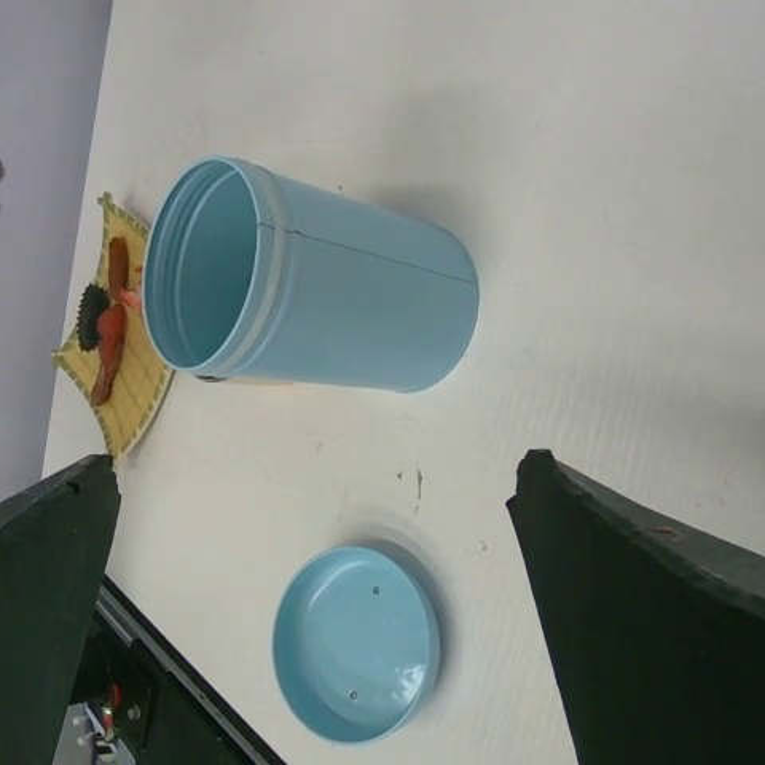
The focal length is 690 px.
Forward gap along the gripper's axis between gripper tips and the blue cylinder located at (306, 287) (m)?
0.148m

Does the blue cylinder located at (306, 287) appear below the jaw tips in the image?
no

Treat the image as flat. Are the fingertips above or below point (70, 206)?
below

